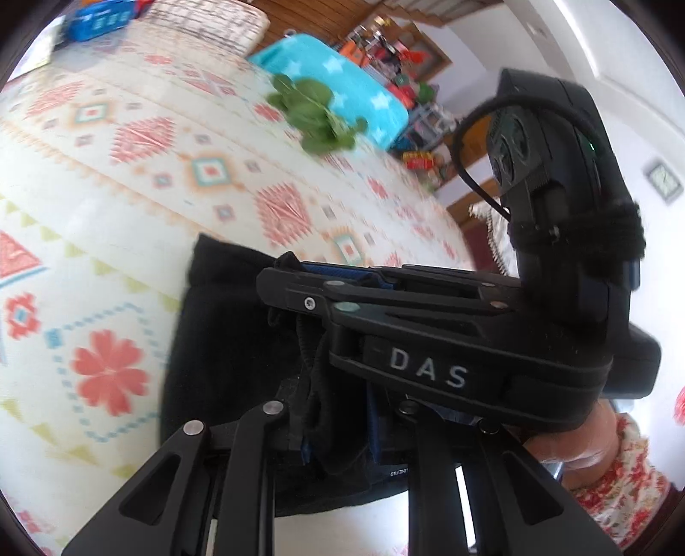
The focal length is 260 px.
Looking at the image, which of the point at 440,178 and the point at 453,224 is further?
the point at 440,178

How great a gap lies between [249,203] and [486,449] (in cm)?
26.7

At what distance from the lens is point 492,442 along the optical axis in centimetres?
6.1

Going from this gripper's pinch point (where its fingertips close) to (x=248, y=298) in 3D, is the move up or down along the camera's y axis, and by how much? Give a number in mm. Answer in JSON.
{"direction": "up", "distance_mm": 27}

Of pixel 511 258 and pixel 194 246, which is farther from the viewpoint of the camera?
pixel 511 258

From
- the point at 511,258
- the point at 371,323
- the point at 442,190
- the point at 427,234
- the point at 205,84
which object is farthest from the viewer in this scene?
the point at 442,190

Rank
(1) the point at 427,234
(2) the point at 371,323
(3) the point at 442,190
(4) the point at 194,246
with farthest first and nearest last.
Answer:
(3) the point at 442,190 > (1) the point at 427,234 > (4) the point at 194,246 > (2) the point at 371,323

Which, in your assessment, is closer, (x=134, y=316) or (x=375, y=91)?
(x=134, y=316)

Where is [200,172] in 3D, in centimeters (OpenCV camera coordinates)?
(-14.1, -11.5, 21.9)

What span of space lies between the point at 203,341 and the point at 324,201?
0.247 meters

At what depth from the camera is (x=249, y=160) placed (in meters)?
0.274

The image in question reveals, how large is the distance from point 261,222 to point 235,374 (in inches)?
5.93

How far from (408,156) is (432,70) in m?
2.066

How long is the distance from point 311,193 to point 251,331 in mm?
214

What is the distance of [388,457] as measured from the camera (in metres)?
0.064

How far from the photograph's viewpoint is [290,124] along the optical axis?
0.378 meters

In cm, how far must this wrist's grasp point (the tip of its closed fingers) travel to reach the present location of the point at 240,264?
10.7

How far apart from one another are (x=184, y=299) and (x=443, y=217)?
71.4 cm

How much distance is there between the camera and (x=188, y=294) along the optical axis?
0.549 ft

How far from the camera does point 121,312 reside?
0.422 feet

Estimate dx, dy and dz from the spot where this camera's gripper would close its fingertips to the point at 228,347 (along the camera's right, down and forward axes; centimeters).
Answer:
(-7.5, 0.5, 3.2)

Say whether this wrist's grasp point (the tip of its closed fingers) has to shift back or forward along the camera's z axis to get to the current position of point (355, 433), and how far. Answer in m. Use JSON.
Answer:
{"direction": "back", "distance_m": 0.040}

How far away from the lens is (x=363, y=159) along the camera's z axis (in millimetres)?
503

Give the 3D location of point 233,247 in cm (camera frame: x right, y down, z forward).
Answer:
(-8.2, -3.1, 18.9)

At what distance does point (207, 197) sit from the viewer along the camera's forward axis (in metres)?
0.213

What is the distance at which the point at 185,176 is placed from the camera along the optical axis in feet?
0.671

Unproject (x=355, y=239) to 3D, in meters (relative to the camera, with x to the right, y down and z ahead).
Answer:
(0.019, -0.063, 0.340)
